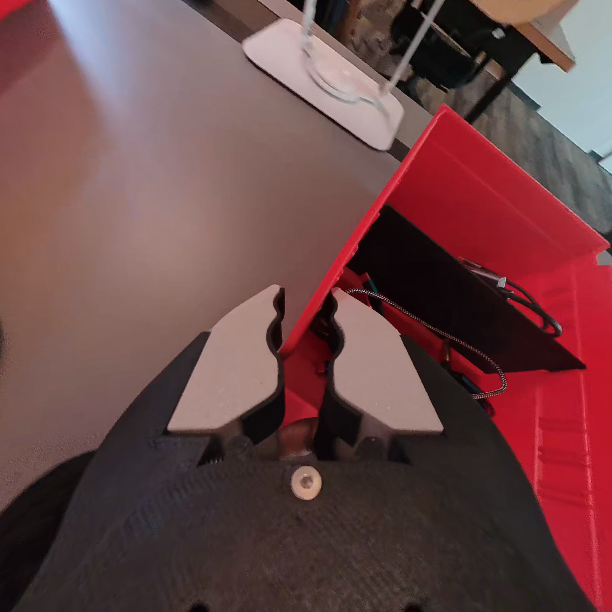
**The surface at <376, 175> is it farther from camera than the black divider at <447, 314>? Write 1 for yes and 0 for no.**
1

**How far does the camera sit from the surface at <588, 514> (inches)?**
6.0in.

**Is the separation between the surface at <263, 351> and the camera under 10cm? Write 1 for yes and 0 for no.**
1

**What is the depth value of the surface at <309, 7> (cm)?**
34.2cm.

